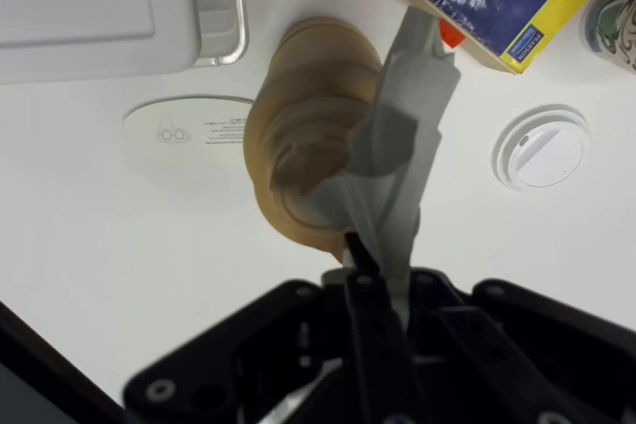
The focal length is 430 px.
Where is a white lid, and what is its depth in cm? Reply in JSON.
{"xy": [543, 143], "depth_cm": 40.8}
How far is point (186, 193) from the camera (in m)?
0.462
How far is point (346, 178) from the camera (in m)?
0.149
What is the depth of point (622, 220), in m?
0.466
